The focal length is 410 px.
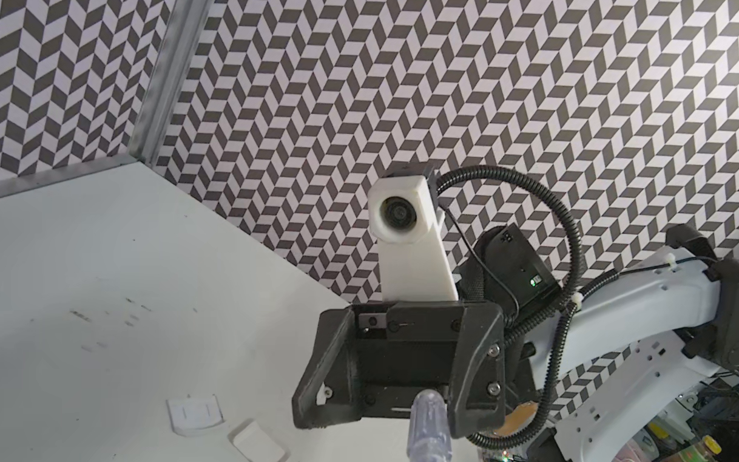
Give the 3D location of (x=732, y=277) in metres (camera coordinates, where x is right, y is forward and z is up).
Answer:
(0.352, 0.356, -0.040)

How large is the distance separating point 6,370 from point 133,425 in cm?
10.7

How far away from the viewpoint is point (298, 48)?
0.697 metres

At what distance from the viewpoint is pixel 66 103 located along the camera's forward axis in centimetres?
59.1

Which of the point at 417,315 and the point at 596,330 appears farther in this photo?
the point at 596,330

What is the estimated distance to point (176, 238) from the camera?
62.6 cm

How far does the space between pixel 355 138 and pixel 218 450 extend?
19.30 inches

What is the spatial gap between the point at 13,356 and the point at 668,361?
0.636m

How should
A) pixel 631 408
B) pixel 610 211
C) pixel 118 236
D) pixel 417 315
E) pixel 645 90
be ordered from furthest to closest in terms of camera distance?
pixel 610 211, pixel 645 90, pixel 118 236, pixel 631 408, pixel 417 315

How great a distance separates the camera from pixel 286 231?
2.605 feet

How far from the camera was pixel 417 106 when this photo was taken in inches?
27.22

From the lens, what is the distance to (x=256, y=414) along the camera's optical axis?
460 millimetres

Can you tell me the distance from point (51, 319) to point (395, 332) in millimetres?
374

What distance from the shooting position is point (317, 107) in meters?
0.719

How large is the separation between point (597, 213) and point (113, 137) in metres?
0.805

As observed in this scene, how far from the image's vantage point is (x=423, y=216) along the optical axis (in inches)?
9.39

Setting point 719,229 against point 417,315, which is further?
point 719,229

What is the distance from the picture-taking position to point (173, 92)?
0.735m

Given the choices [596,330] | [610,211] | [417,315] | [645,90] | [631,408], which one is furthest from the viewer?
[610,211]

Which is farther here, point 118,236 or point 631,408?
point 118,236

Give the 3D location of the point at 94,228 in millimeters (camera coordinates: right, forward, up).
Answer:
(-337, 558, -4)

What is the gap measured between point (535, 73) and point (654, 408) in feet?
1.573

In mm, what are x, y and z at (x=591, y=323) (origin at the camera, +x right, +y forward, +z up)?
(210, 358, -81)
